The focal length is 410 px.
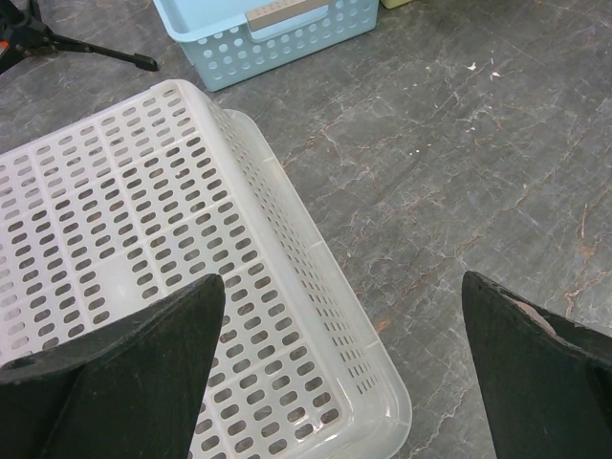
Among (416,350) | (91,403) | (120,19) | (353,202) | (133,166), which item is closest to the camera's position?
(91,403)

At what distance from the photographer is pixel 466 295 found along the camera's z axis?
137 millimetres

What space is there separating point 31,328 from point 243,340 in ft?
0.390

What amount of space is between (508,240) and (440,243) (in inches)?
2.36

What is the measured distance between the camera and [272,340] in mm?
239

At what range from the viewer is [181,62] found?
0.453 meters

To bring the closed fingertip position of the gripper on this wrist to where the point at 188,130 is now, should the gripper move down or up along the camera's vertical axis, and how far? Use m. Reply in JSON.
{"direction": "up", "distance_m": 0.089}

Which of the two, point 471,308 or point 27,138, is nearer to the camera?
point 471,308

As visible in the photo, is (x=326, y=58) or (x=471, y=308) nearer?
(x=471, y=308)

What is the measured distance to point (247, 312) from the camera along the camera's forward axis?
25.2cm

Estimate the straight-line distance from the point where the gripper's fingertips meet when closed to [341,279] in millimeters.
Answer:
203

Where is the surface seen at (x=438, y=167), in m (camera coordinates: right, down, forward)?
(0.124, -0.058, 0.378)

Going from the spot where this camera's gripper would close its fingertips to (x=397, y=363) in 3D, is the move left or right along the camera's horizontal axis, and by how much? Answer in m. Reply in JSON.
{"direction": "right", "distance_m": 0.060}

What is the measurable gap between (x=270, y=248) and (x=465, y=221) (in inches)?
7.48

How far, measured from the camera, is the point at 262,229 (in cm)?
27.0

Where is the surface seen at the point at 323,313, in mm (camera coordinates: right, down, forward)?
(12, 54, 266)

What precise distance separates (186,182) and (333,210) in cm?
13.8

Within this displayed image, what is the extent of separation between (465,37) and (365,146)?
173 mm

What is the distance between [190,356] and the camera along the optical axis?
0.119m

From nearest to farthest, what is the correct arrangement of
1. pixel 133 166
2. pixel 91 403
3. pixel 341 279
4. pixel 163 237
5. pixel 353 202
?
pixel 91 403 < pixel 163 237 < pixel 133 166 < pixel 341 279 < pixel 353 202

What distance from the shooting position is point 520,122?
0.385 metres

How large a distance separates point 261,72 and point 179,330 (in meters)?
0.368

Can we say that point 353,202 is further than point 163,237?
Yes

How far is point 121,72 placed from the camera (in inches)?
17.94

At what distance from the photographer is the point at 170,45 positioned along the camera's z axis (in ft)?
1.519

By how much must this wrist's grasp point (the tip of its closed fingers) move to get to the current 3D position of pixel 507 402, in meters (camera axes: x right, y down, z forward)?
(0.040, 0.026, -0.046)

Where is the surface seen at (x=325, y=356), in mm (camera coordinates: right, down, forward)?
(12, 72, 236)
